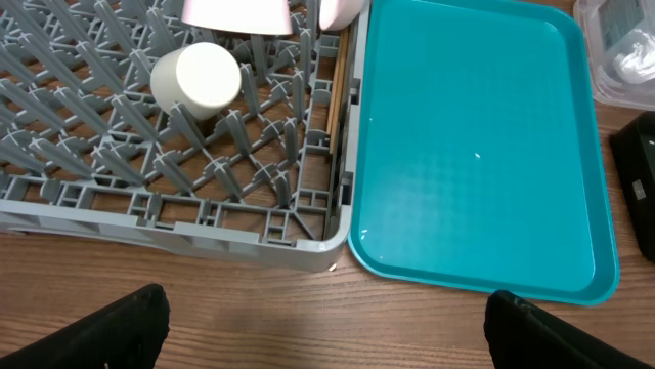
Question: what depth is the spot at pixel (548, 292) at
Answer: Around 14.0 inches.

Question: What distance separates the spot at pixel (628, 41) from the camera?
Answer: Its depth is about 16.2 inches.

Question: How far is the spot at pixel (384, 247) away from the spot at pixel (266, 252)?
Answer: Roughly 5.5 inches in a straight line.

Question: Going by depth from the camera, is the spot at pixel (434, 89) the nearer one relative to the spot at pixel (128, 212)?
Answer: No.

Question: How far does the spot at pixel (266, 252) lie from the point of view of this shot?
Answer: Roughly 10.9 inches from the viewpoint.

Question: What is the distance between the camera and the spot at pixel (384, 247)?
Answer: It's about 14.2 inches away.

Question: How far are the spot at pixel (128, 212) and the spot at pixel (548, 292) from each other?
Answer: About 17.8 inches, straight-line.

